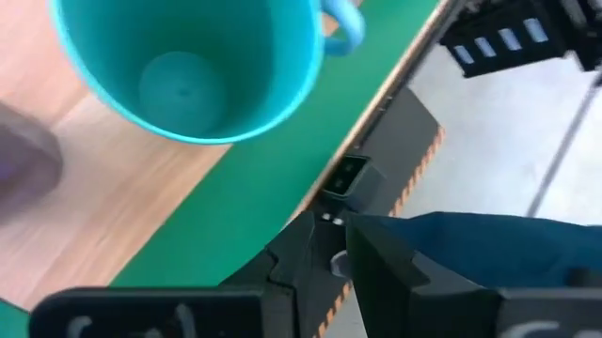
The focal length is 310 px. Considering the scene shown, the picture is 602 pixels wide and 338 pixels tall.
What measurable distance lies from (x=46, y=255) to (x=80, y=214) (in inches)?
1.22

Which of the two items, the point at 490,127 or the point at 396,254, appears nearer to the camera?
the point at 396,254

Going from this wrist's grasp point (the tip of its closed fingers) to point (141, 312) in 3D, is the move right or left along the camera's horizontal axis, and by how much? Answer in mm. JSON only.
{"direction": "left", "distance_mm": 29}

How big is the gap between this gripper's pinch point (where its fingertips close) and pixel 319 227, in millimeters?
201

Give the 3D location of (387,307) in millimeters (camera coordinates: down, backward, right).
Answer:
(31, -69, 19)

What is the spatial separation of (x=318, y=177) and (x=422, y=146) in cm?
15.1

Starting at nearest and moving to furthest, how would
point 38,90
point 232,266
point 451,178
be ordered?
point 38,90 < point 232,266 < point 451,178

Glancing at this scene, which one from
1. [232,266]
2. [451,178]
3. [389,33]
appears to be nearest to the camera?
[232,266]

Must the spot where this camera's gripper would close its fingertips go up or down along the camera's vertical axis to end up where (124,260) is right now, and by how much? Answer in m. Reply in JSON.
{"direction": "down", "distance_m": 0.042}

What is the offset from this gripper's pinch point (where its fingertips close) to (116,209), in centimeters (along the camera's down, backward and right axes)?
(0.6, -9.2, -13.5)

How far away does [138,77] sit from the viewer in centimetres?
19.5

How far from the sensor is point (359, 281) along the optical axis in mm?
88

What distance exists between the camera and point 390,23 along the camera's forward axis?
340mm

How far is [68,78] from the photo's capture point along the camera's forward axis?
7.32 inches

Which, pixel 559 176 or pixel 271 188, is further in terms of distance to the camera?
pixel 559 176

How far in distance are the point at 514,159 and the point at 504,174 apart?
108 millimetres

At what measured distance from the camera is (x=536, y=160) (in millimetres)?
1588

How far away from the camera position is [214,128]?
8.57 inches

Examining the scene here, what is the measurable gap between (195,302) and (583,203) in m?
2.38

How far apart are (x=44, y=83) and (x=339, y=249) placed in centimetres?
26.9

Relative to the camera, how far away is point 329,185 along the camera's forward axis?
297mm

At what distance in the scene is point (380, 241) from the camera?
8.0 cm

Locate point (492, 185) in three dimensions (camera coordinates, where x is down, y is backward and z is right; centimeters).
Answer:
(6.5, -146.1, 91.3)

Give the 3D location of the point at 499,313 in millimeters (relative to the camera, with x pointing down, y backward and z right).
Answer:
(17, -36, 23)

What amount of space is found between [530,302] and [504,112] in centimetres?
176.1

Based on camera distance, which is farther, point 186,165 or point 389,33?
point 389,33

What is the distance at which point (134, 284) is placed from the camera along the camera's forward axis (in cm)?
24.8
